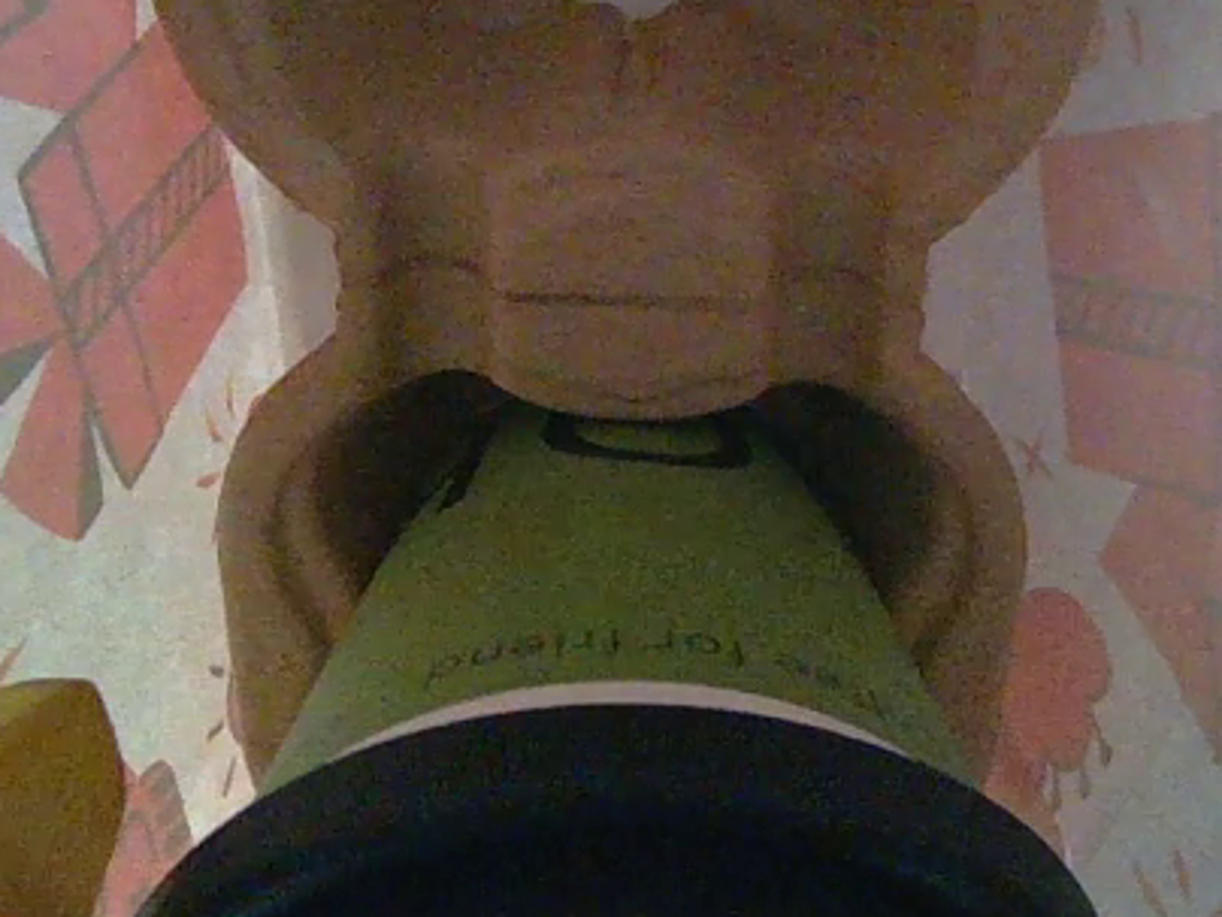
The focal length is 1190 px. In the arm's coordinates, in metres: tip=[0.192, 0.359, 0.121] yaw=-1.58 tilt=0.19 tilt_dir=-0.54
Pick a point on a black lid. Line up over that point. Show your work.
Black lid: pixel (591, 857)
Where the gripper would land: (700, 743)
Offset right in the image ~ -0.009 m
Offset up in the image ~ 0.005 m (measured parallel to the ground, though from here the point appears below the landing spot)
Image right, in the arm's axes = (cos(yaw), sin(yaw)) = (cos(-1.58), sin(-1.58)) = (-0.009, -1.000)
Image up, in the arm's axes = (-sin(yaw), cos(yaw)) = (1.000, -0.009)
Move = offset right * image right + offset up * image up = -0.009 * (-0.009, -1.000) + 0.005 * (1.000, -0.009) = (0.005, 0.009) m
Goal = tip + move = (0.192, 0.359) + (0.005, 0.009) = (0.197, 0.368) m
Distance to move = sqrt(0.005**2 + 0.009**2) = 0.010 m
Already lined up (within 0.02 m)? 0.010 < 0.02, so yes
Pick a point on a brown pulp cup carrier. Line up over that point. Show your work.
Brown pulp cup carrier: pixel (679, 213)
Where the gripper would land: (700, 743)
Offset right in the image ~ 0.004 m
Offset up in the image ~ 0.031 m
Image right, in the arm's axes = (cos(yaw), sin(yaw)) = (cos(-1.58), sin(-1.58)) = (-0.009, -1.000)
Image up, in the arm's axes = (-sin(yaw), cos(yaw)) = (1.000, -0.009)
Move = offset right * image right + offset up * image up = 0.004 * (-0.009, -1.000) + 0.031 * (1.000, -0.009) = (0.031, -0.004) m
Goal = tip + move = (0.192, 0.359) + (0.031, -0.004) = (0.223, 0.355) m
Distance to move = sqrt(0.031**2 + (-0.004)**2) = 0.031 m
Already lined up (within 0.02 m)? 0.031 >= 0.02, so no
